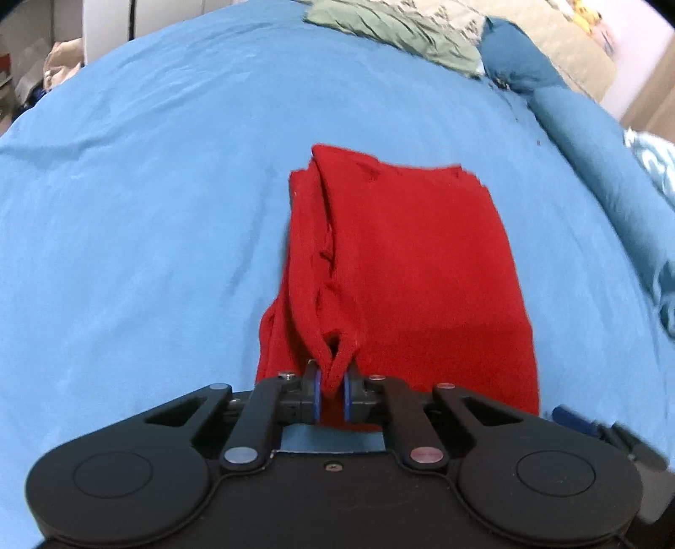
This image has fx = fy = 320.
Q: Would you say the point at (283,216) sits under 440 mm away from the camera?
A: yes
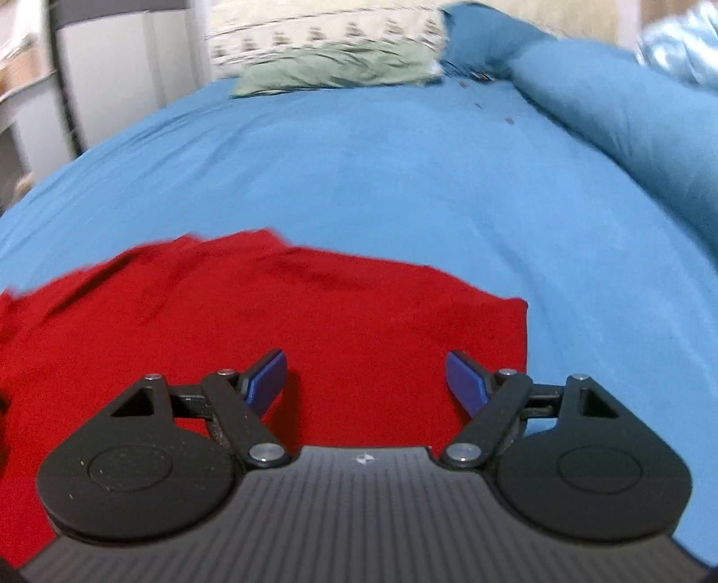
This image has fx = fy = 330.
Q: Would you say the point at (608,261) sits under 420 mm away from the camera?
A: yes
